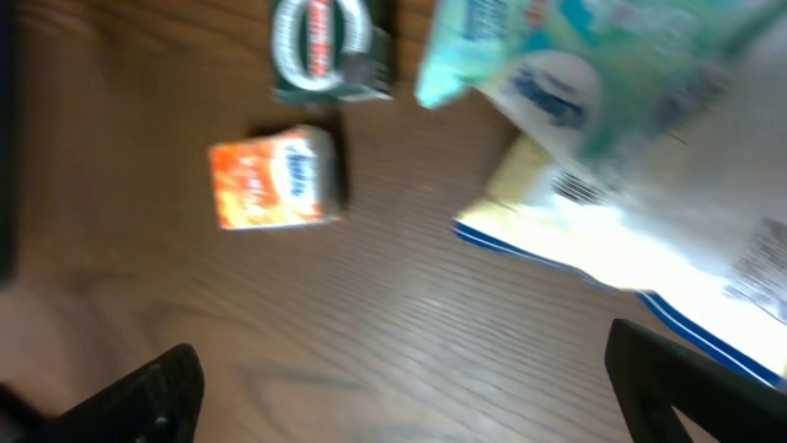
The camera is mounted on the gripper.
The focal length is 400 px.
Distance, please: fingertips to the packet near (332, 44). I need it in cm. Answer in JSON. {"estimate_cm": 16.6}
